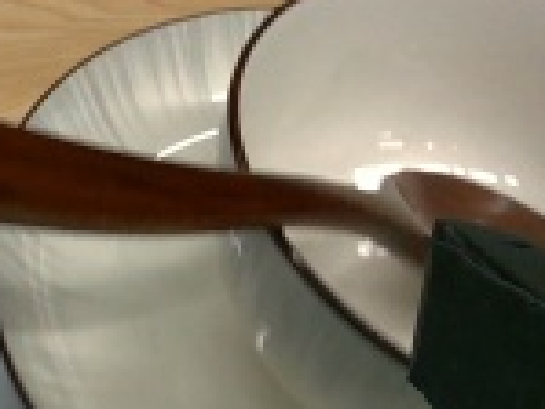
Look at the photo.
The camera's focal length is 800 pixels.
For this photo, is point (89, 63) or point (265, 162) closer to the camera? Point (265, 162).
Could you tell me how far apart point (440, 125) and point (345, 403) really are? 8.5 centimeters.
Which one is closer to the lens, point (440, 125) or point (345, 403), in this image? Point (345, 403).
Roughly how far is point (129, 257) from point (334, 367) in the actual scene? 7.6 centimeters.
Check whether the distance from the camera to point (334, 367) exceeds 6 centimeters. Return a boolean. True
